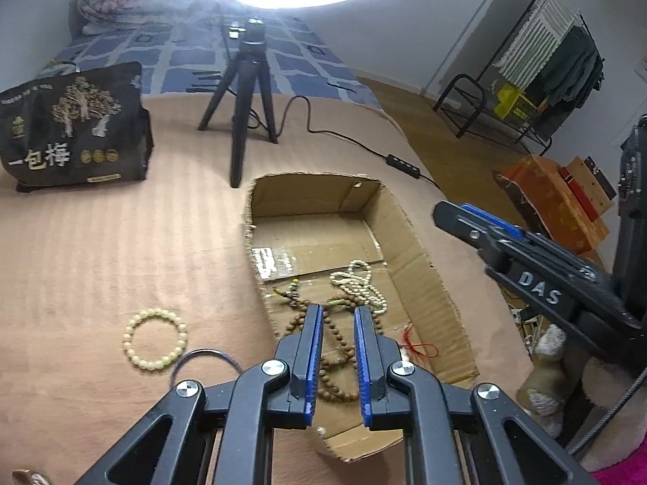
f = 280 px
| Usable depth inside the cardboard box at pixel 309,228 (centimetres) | 5.6 |
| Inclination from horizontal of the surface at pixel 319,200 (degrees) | 80 |
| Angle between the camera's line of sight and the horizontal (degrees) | 50 |
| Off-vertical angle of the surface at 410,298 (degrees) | 11 |
